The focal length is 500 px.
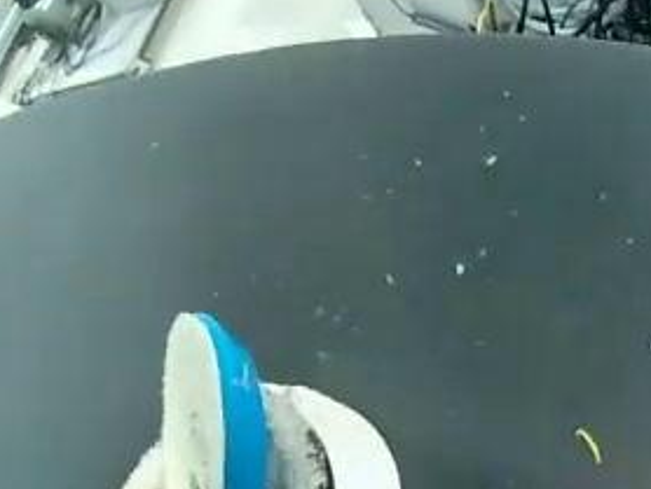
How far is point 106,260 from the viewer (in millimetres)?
251

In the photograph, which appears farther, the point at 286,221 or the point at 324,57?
the point at 324,57

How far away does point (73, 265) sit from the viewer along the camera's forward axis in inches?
10.43

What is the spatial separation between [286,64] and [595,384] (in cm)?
19.6

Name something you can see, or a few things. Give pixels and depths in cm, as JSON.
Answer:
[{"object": "thin blue insole", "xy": [235, 455], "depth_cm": 9.7}]

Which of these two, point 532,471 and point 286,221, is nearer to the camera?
point 532,471

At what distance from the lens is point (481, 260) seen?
0.165 metres

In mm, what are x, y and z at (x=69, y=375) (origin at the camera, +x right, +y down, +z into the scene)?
(-139, 69, 237)

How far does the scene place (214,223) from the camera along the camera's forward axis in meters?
0.223

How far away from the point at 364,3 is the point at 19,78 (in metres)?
2.143

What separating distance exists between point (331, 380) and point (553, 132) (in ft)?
0.407

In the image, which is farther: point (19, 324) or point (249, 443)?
point (19, 324)

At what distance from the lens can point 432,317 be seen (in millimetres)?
166

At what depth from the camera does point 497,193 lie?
170 millimetres

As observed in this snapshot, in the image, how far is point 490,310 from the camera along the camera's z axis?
0.518 ft

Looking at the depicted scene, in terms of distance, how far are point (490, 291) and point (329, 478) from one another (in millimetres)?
81

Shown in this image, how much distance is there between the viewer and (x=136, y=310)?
228 millimetres

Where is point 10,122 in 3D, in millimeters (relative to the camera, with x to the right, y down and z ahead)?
(-288, -129, 391)
